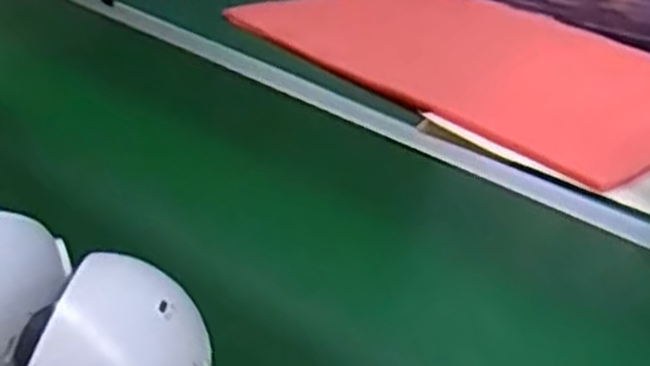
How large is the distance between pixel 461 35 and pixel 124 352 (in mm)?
802

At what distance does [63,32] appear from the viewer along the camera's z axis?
1.099m

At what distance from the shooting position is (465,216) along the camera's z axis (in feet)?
3.999

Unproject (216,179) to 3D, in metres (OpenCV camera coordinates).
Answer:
(-0.125, -0.003, 1.005)

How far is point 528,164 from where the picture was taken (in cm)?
84.5

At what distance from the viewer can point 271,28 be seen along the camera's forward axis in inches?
42.18

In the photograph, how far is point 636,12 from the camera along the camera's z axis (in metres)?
1.170

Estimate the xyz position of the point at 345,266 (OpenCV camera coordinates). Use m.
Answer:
(0.030, 0.124, 1.279)

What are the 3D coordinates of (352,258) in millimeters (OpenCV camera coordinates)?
(39, 112, 1276)

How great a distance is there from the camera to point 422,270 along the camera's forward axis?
1.270 m

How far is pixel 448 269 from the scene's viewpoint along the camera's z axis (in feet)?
4.141

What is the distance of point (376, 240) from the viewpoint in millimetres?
1256

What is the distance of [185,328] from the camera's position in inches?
15.95
